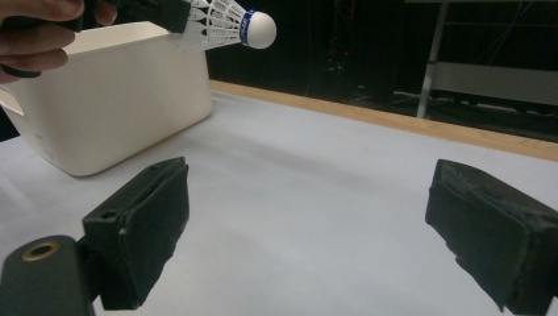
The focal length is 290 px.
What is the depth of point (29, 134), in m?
0.361
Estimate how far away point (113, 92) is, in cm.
34.3
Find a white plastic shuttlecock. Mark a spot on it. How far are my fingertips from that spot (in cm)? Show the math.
Where the fingertips would meet: pixel (301, 174), depth ≈ 11.2 cm
White plastic shuttlecock: pixel (221, 25), depth ≈ 21.6 cm
Ahead = object depth - fingertip depth = 21.6 - 11.2 = 10.4 cm
Right of the fingertips ≈ -5.2 cm
Down from the fingertips ≈ -10.6 cm
Straight-line distance = √(ahead² + right² + down²) = √(10.4² + (-5.2)² + (-10.6)²) = 15.7 cm
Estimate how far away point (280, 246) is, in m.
0.254
